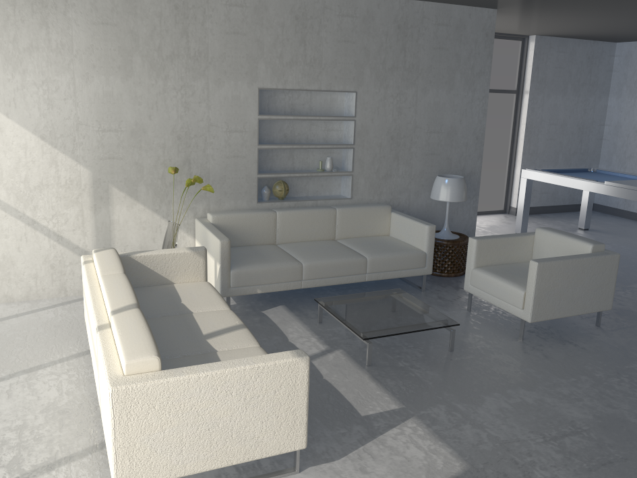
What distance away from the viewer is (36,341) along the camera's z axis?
3.96 meters

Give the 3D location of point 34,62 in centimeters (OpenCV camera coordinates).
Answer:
(-205, -127, 431)

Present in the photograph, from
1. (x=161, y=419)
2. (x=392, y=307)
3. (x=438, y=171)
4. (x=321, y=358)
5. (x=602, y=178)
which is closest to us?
(x=161, y=419)

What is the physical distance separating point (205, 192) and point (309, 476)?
2925 millimetres

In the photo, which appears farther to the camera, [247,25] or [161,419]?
[247,25]

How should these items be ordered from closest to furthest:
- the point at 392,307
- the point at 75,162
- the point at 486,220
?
1. the point at 392,307
2. the point at 75,162
3. the point at 486,220

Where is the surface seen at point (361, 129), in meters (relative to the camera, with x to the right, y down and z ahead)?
(0.40, -1.01, 5.50)

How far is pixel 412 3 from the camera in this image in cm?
541

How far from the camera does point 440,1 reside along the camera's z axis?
17.9ft

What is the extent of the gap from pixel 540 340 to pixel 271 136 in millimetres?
2836

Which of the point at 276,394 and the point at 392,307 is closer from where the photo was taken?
the point at 276,394

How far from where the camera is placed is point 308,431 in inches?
119

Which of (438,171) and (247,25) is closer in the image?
(247,25)

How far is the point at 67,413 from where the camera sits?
3.12 metres

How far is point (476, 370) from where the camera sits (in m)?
3.75

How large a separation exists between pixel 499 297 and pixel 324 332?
1.31 m

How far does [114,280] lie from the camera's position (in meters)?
3.18

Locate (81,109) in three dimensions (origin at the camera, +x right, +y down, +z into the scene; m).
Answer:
(-1.78, -0.98, 4.51)

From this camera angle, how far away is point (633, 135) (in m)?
8.52

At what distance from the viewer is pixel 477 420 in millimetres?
3177

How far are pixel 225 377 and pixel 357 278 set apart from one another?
2606mm

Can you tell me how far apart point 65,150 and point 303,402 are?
9.96 ft

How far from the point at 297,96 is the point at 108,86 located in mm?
1652
